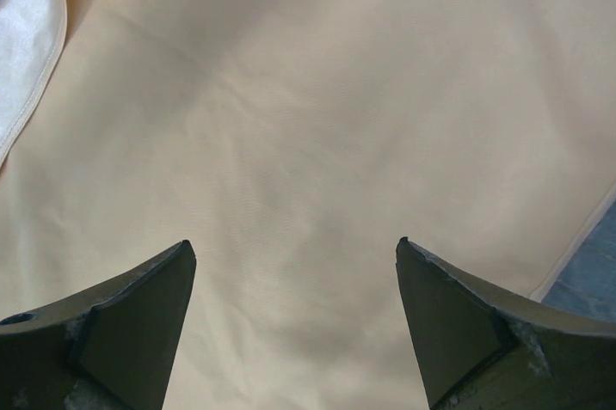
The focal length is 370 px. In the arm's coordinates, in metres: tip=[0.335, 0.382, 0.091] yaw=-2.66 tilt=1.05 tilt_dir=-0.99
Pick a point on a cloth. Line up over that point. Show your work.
Cloth: pixel (288, 132)
Where the gripper would land: (317, 255)
Offset right in the picture ~ -0.018 m
Offset up in the picture ~ 0.078 m
Picture right, in the arm's axes = (cos(yaw), sin(yaw)) = (cos(-2.66), sin(-2.66)) = (-0.886, -0.463)
Picture up, in the arm's axes = (-sin(yaw), cos(yaw)) = (0.463, -0.886)
Move = offset right * picture right + offset up * picture up = -0.018 * (-0.886, -0.463) + 0.078 * (0.463, -0.886) = (0.052, -0.061) m
New position = tip + move = (0.335, 0.382) + (0.052, -0.061) = (0.387, 0.321) m
Length of the move = sqrt(0.052**2 + (-0.061)**2) = 0.080 m
Already lined up (within 0.02 m)? 0.080 >= 0.02, so no
